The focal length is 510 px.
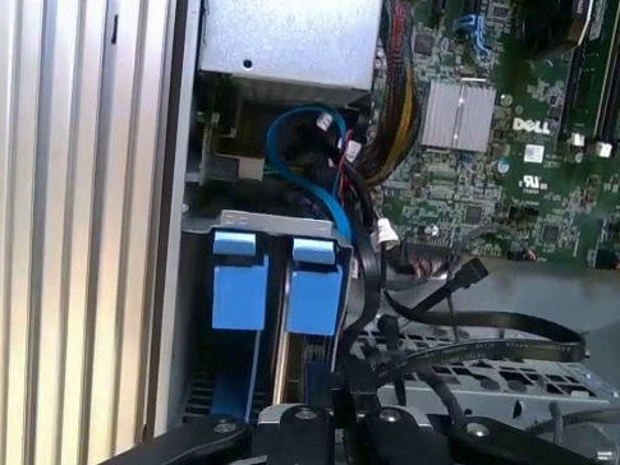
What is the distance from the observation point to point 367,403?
13.1 centimetres

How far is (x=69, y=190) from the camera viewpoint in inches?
13.31

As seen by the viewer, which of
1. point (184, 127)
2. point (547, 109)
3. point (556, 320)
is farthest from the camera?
point (556, 320)

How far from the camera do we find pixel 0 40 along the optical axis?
31.7cm

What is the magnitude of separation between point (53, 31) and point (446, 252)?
29.9 centimetres

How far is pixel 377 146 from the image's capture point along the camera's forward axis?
0.875 feet

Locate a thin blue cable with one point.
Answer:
(271, 148)

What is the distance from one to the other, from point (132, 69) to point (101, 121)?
41 millimetres

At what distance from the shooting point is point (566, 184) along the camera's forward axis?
348mm

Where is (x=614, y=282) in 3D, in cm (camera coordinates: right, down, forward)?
(22.5, 3.7, 37.9)

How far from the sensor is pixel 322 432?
0.355 feet

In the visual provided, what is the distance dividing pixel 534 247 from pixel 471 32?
0.151 metres

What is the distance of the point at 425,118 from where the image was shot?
32.1 cm

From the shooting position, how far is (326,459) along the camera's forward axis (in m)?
0.096

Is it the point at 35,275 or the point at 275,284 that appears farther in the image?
the point at 35,275

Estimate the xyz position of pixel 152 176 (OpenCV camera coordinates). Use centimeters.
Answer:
(-10.8, -3.8, 34.3)

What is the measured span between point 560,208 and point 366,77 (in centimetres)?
23.1

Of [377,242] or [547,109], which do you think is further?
[547,109]
